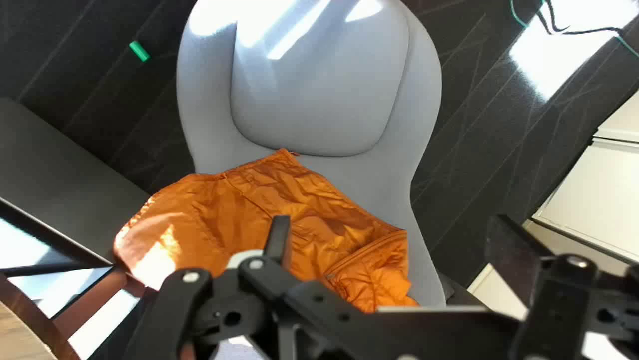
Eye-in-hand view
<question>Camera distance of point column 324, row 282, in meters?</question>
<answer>0.706 m.</answer>
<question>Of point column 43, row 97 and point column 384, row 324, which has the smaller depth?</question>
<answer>Point column 384, row 324.</answer>
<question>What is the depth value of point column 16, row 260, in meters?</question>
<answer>0.623 m.</answer>
